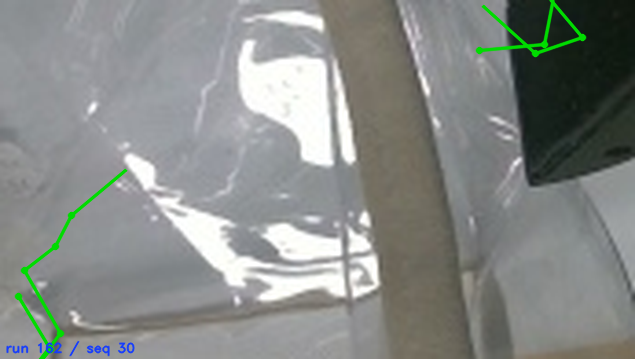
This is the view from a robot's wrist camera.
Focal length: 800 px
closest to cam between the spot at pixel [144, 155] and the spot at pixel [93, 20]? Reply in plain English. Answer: Pretty sure it's the spot at pixel [93, 20].
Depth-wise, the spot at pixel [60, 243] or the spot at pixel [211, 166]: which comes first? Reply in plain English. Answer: That would be the spot at pixel [211, 166].
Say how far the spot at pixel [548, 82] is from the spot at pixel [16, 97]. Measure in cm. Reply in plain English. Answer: Straight line: 17.9 centimeters.
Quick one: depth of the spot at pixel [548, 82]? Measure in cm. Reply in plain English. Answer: 8.9 centimeters from the camera.
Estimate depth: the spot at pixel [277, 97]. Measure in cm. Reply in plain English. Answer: Around 23.5 centimeters.
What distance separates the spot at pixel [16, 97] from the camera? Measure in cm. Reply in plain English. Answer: Depth: 22.7 centimeters.
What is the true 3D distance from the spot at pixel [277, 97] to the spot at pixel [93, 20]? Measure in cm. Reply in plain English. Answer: Close to 5.9 centimeters.
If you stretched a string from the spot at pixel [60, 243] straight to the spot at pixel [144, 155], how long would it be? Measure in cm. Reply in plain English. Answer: Roughly 7.6 centimeters.
